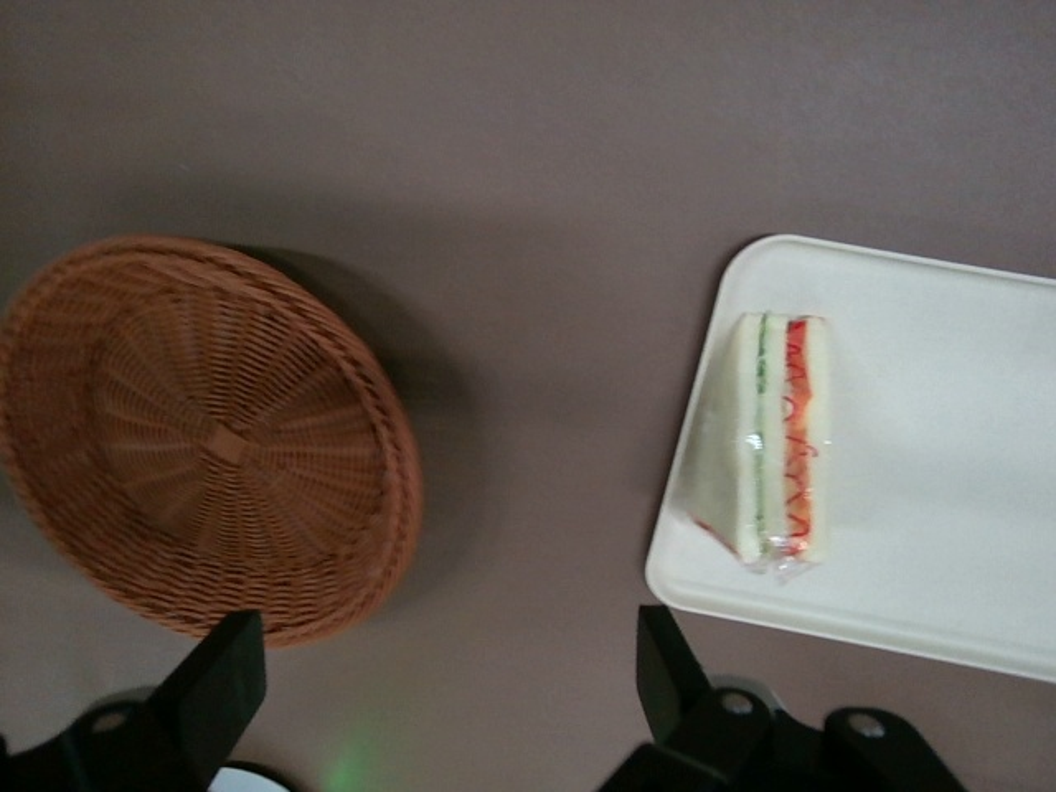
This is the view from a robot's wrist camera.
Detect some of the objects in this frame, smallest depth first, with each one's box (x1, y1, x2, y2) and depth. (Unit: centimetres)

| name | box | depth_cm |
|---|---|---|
| wrapped sandwich | [688, 314, 828, 564] | 33.7 |
| white tray | [647, 236, 1056, 681] | 39.9 |
| brown wicker basket | [0, 236, 422, 645] | 44.4 |

